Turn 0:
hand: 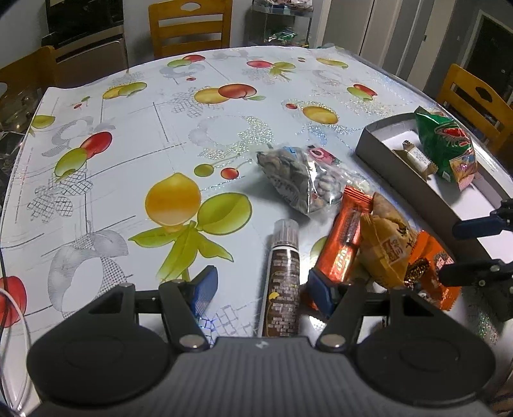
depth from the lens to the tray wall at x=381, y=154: 243 mm
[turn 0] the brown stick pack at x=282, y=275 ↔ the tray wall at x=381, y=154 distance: 191 mm
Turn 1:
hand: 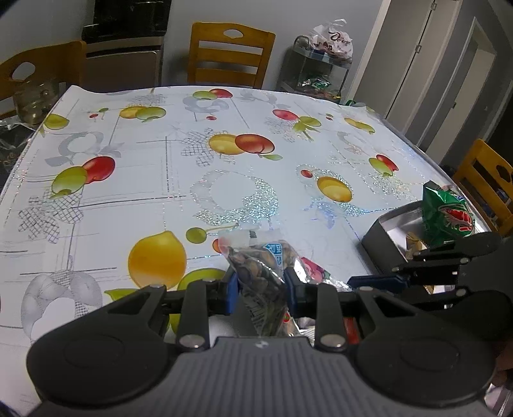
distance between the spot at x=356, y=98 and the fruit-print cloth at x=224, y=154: 2734 mm
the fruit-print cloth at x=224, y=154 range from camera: 320 mm
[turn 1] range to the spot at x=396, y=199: 347 mm
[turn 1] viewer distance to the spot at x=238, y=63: 1056 mm
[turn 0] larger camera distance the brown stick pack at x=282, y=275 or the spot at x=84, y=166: The spot at x=84, y=166
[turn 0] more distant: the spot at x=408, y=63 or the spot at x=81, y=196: The spot at x=408, y=63
